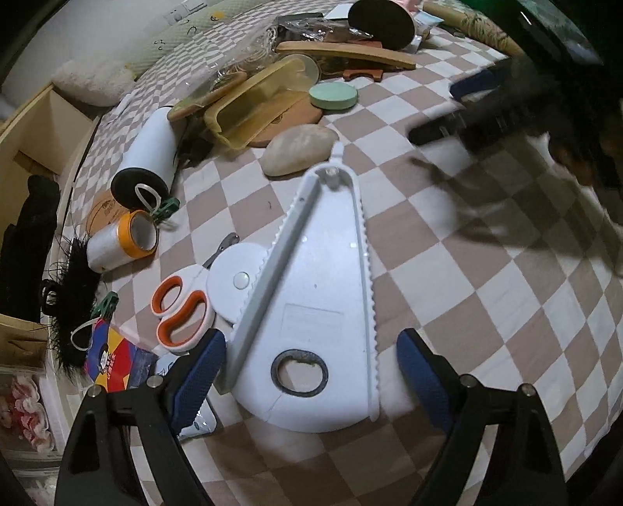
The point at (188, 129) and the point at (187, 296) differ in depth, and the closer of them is the point at (187, 296).
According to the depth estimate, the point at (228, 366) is twelve centimetres from the camera.
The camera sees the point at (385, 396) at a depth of eleven centimetres.
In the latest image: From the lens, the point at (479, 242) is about thirteen centimetres away.
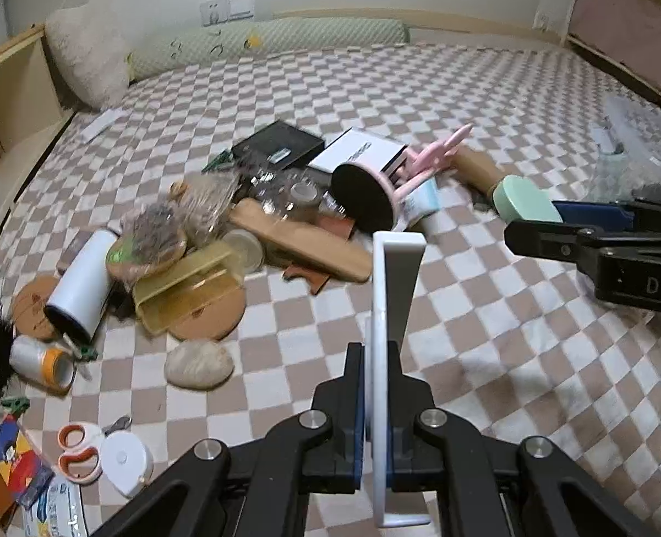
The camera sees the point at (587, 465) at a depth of twenty centimetres.
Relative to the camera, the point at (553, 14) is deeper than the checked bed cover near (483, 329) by sixty-five centimetres.
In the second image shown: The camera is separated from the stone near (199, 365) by twenty-nine centimetres.
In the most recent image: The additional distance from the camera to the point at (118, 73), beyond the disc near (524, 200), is fifty-two centimetres.
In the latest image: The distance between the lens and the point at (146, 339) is thirty-two centimetres.
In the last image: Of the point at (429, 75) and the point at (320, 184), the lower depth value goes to the point at (320, 184).
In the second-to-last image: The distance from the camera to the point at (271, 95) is twenty-three centimetres.
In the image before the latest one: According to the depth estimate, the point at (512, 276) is eleven centimetres from the camera.
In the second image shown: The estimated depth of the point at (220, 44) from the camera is eighty-one centimetres.
